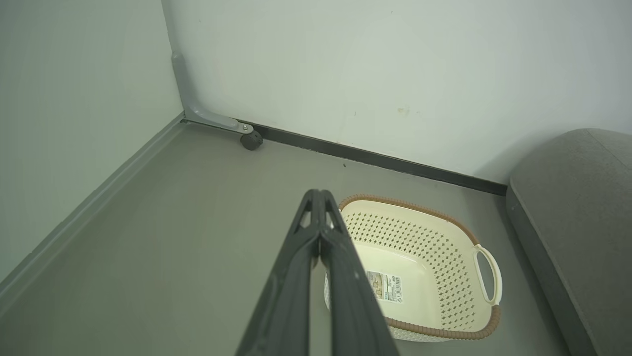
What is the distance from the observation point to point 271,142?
799mm

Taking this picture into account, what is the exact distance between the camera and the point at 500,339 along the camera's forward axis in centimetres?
48.2

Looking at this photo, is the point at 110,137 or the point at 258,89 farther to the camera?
the point at 258,89

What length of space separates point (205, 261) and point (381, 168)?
57.7 centimetres

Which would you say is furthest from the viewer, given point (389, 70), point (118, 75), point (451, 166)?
point (451, 166)

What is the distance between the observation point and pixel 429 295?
520 millimetres

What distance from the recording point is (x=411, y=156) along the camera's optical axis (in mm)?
757

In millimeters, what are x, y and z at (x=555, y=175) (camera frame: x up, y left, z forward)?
(29, -570, 554)

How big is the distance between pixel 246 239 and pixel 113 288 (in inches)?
10.21

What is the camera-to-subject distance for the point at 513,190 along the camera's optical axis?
66.8cm

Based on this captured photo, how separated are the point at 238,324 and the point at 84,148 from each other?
45.3 centimetres

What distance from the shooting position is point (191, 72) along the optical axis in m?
0.69

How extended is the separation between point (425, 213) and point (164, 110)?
714mm

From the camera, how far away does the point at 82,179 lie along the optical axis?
1.507 ft

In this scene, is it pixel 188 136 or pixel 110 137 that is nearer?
pixel 110 137

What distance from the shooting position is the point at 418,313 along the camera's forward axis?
49.1 cm

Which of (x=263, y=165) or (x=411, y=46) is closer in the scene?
(x=411, y=46)

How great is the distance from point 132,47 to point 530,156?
1.04 metres

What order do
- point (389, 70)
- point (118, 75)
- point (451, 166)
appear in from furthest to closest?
1. point (451, 166)
2. point (389, 70)
3. point (118, 75)

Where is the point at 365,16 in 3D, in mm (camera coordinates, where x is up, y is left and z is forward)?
(381, -106, 526)

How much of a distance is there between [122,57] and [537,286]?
1.10 meters

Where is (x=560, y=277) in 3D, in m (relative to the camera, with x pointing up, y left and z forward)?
(-0.190, -0.514, 0.483)

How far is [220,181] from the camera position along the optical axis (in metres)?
0.65
